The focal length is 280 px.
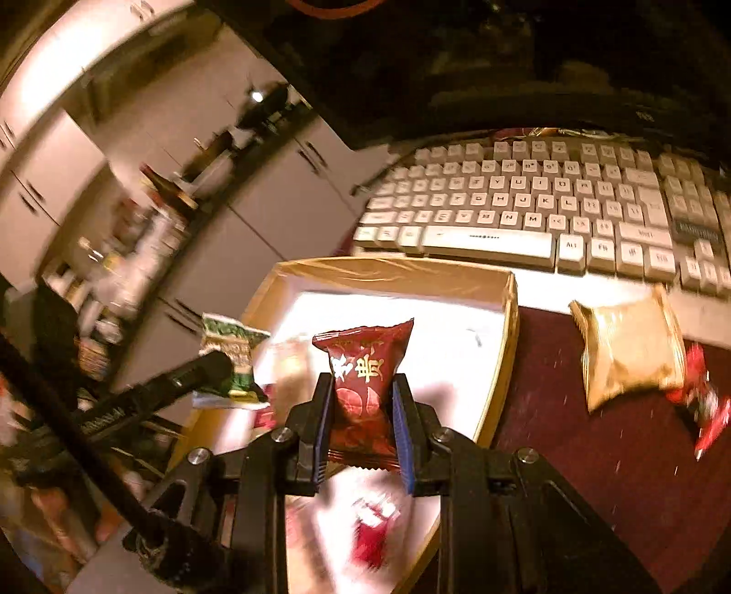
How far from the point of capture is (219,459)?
69mm

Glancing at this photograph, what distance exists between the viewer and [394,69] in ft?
0.634

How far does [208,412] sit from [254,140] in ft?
3.722

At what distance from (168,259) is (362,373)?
0.874 metres

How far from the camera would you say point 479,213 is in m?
0.198

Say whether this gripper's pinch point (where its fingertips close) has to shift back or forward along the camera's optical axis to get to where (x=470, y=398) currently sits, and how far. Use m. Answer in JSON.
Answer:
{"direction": "forward", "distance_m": 0.027}

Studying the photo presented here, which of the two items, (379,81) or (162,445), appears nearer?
(379,81)

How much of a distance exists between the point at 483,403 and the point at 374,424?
8.0cm

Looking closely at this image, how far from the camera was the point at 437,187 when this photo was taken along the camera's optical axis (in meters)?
0.229

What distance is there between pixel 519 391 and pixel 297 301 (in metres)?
0.226

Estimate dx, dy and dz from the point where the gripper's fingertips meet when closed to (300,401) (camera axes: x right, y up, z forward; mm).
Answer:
(-49, -33, 75)

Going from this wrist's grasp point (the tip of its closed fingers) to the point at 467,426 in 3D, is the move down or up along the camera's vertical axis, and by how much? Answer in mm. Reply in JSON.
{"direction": "down", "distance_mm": 32}

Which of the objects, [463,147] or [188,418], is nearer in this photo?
[463,147]

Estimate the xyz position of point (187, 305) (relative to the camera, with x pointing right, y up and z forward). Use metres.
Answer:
(-0.570, 0.015, 0.788)

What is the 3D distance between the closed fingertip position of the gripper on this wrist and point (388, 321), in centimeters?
9.6

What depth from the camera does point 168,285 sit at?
2.390 ft

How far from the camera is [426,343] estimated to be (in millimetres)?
193

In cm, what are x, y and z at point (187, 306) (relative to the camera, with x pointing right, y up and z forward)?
(-57.1, 1.0, 78.7)

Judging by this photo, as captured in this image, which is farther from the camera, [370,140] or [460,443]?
[370,140]

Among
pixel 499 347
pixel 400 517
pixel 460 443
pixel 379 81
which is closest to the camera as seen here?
pixel 460 443

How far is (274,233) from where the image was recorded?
37.80 inches

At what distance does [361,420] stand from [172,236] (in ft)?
3.016

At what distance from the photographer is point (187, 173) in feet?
2.749

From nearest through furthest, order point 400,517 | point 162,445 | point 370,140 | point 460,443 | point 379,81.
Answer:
point 460,443 < point 400,517 < point 379,81 < point 370,140 < point 162,445

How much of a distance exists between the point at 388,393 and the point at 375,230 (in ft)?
0.578

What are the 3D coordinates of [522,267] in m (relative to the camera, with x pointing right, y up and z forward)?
(0.115, 0.031, 0.179)

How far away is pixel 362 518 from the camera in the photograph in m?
0.130
